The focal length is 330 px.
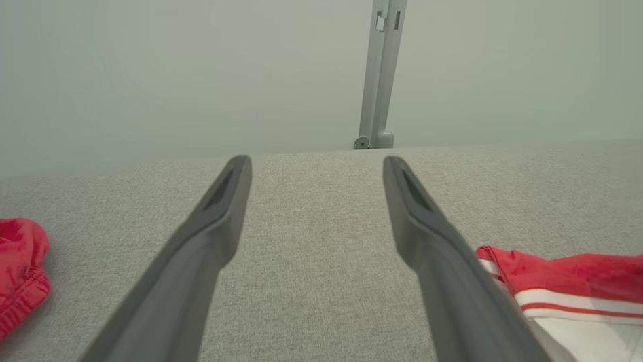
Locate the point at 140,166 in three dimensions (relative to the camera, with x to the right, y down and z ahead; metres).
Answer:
(-0.208, -0.016, 0.370)

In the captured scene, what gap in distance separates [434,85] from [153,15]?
1.883ft

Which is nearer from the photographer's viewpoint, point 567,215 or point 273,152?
point 567,215

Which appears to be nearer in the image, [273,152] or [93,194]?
[93,194]

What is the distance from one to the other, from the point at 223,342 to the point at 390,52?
1.992 feet

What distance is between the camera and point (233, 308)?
0.223 metres

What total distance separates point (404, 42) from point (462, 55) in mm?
135

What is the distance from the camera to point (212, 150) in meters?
0.689

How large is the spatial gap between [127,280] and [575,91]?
96.7cm

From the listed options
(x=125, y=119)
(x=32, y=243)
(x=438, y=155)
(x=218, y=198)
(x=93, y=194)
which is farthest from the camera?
(x=125, y=119)

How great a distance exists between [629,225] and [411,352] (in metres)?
0.268

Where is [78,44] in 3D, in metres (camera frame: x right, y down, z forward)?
(-0.426, -0.238, 0.533)

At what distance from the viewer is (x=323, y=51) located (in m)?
0.621

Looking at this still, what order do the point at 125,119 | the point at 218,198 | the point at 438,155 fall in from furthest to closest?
the point at 125,119, the point at 438,155, the point at 218,198

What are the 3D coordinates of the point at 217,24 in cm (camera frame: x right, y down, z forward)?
(-18.5, -28.0, 55.9)

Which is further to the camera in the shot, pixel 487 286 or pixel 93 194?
pixel 93 194

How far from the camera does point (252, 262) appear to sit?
0.254m

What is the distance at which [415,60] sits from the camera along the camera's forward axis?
26.62 inches

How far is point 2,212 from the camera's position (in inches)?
11.61

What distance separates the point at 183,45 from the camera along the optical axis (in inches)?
22.33

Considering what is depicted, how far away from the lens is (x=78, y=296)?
22.2cm

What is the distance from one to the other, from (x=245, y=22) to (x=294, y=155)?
0.313m

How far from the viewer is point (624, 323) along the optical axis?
21.6 centimetres
